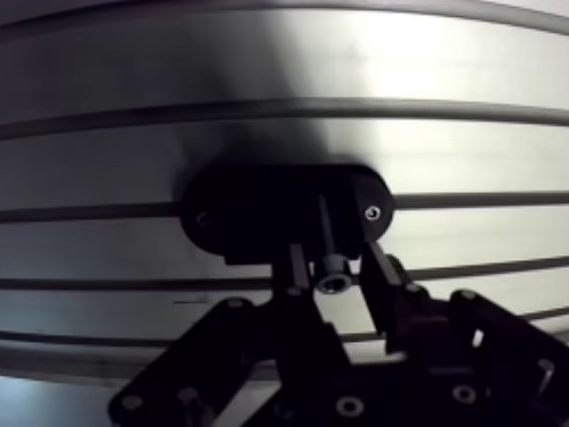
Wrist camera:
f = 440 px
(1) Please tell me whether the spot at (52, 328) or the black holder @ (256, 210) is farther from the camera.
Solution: spot at (52, 328)
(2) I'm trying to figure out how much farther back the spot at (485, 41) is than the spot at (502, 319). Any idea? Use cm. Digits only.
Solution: 6
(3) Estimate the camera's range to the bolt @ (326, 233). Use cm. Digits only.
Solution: 19
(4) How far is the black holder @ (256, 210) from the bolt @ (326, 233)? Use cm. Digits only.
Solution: 4
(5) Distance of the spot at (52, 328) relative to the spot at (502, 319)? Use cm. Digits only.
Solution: 26
